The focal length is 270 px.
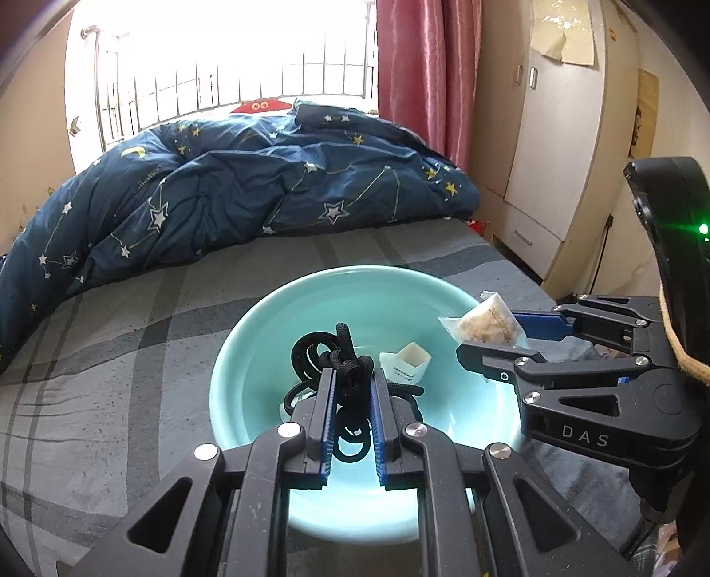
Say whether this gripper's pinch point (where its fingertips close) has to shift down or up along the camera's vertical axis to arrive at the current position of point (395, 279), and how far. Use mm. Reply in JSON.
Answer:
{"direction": "up", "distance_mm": 66}

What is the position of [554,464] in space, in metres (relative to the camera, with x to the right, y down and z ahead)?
(0.231, 0.178, 0.204)

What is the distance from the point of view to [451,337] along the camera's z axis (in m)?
0.286

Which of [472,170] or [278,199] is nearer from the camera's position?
[278,199]

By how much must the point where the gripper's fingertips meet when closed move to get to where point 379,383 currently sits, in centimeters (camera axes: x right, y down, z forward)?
(1.2, -0.4, -2.1)

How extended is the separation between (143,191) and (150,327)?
0.303 m

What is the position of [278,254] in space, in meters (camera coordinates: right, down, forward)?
(-0.133, -0.099, 0.491)

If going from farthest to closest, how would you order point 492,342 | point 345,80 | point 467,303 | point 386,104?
point 345,80, point 386,104, point 467,303, point 492,342

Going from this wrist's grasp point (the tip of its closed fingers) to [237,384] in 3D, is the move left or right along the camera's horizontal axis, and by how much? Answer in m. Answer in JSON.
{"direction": "left", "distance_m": 0.099}

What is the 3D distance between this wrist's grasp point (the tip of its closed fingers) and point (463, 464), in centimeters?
7.3

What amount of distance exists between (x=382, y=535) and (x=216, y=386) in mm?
166

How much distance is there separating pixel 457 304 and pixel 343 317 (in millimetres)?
131

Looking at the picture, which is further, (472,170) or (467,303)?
(472,170)

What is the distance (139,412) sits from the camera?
0.824 feet

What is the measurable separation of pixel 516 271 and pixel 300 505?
50.9cm

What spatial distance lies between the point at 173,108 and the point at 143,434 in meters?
1.750

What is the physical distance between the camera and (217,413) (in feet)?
0.590

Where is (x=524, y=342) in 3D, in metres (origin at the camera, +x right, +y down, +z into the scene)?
(0.119, 0.024, 0.158)

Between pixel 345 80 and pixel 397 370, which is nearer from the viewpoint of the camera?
pixel 397 370

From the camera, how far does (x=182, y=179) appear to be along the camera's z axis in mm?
384

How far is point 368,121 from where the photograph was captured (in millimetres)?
548

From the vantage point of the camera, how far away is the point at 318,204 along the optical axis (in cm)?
47.0

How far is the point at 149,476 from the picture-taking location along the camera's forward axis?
0.197m

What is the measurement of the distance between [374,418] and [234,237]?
501mm

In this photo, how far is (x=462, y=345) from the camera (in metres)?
0.150

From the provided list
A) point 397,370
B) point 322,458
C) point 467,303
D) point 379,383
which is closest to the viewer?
point 322,458

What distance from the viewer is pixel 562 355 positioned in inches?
11.73
